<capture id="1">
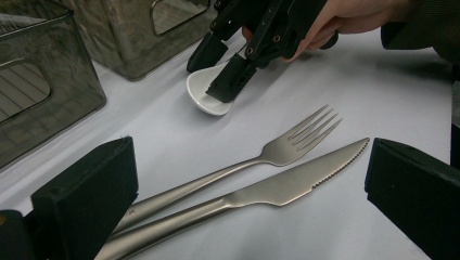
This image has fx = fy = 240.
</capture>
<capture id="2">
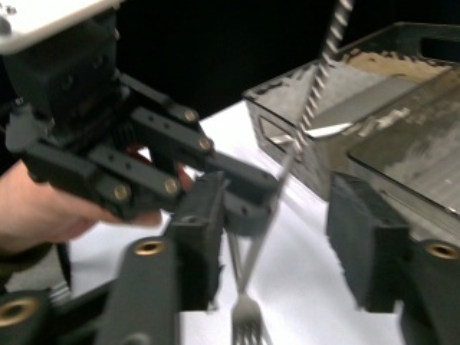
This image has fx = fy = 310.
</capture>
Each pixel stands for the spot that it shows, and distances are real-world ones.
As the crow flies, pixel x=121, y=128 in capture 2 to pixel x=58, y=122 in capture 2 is 3.1 cm.
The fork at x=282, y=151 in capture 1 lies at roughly 18.3 cm from the camera.
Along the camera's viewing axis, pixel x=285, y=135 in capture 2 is 31.7 cm out.
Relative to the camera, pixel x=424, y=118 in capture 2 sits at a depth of 26.1 cm.
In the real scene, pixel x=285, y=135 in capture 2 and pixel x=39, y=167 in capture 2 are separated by 22.1 cm, point to point.
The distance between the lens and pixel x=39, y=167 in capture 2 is 15.9 cm.
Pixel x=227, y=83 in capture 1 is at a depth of 18.6 cm.
